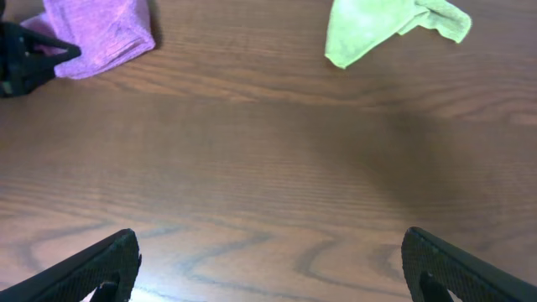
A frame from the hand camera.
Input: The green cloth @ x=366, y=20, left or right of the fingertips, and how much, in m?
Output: Right 0.15 meters.
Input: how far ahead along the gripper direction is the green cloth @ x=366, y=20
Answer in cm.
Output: 39 centimeters.
